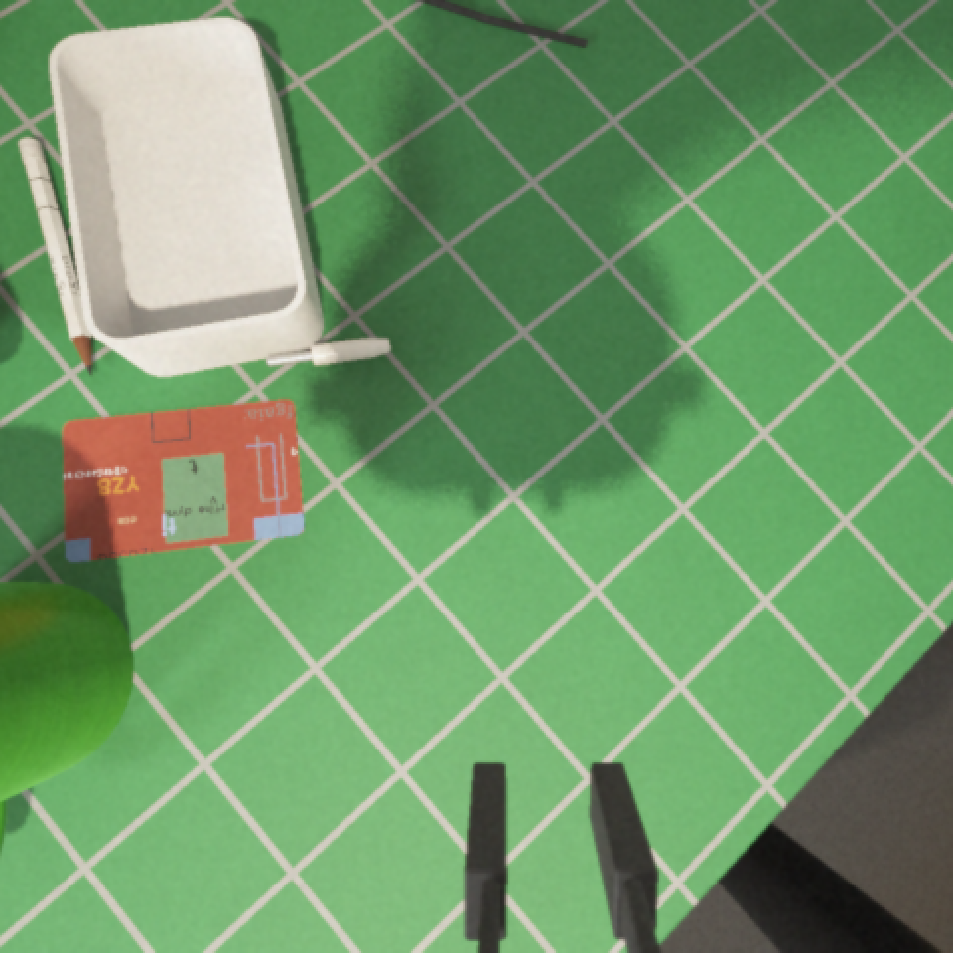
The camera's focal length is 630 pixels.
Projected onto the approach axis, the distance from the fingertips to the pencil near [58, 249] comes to 136 millimetres.
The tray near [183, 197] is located 261 millimetres from the end effector's fingertips.
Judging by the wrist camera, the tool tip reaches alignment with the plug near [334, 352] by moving up.
